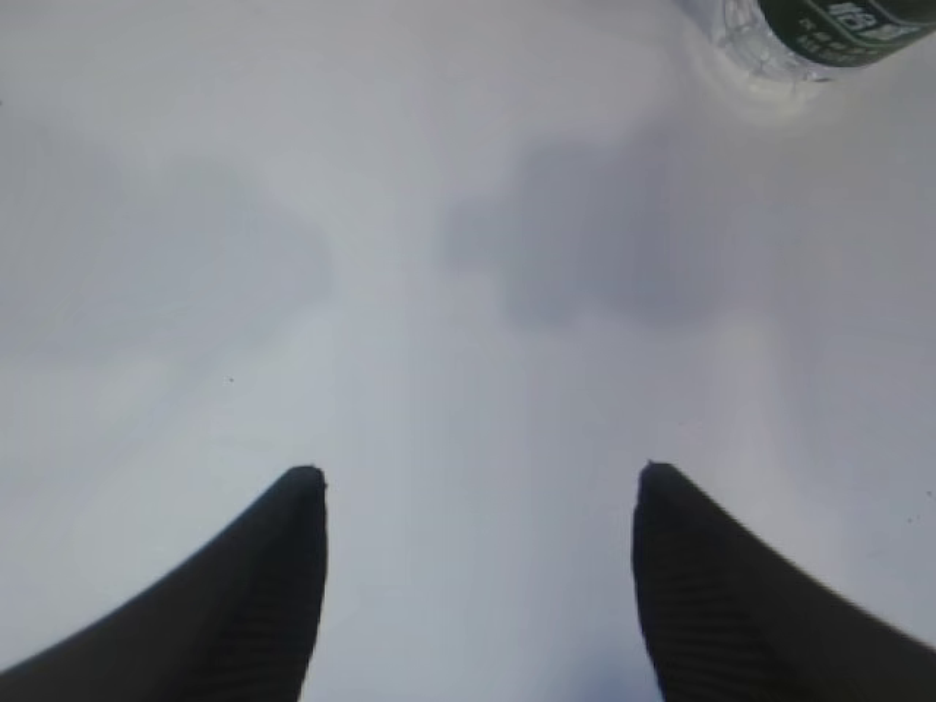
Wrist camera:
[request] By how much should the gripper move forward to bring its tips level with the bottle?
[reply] 144 mm
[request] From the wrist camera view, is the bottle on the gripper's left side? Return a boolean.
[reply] False
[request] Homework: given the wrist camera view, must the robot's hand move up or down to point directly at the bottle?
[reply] Up
